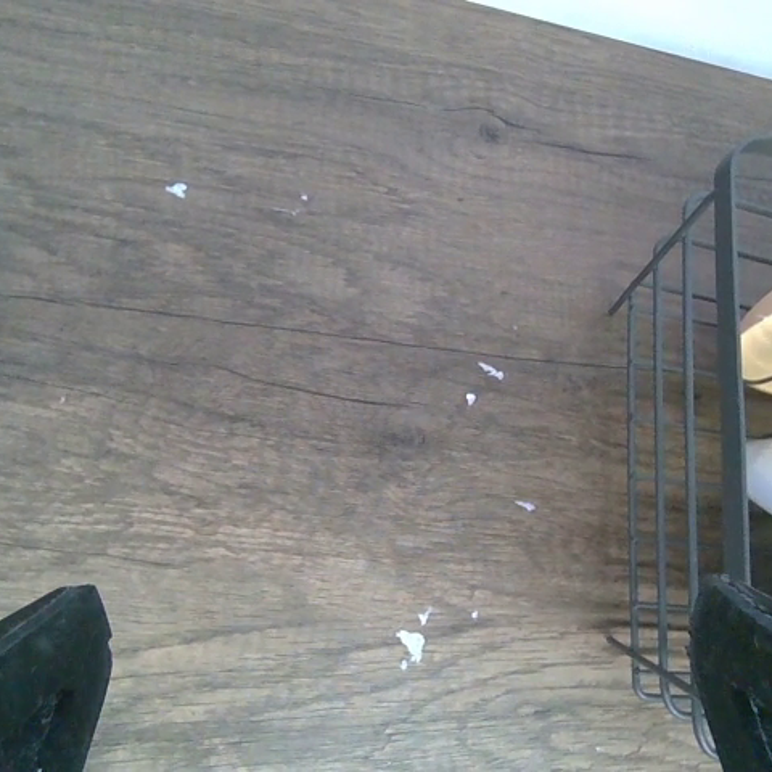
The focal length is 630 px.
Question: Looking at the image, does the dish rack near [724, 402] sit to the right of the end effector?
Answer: yep

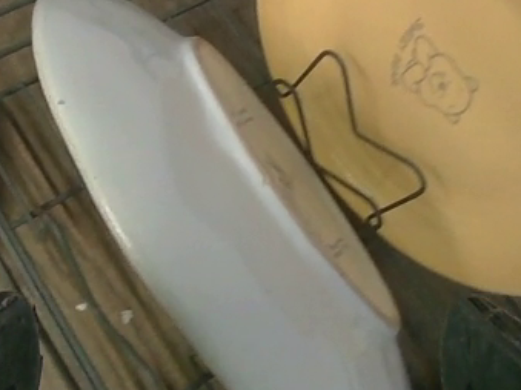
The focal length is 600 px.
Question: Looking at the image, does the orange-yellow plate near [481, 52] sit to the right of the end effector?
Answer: yep

